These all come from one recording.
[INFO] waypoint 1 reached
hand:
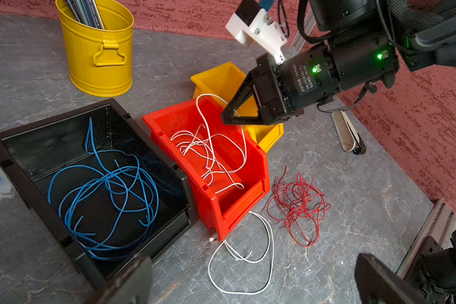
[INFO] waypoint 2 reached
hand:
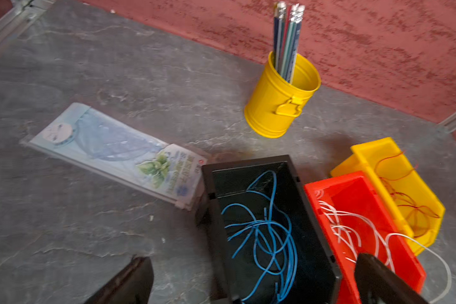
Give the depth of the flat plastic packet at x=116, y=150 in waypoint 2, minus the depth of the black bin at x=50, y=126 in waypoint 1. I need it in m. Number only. 0.054
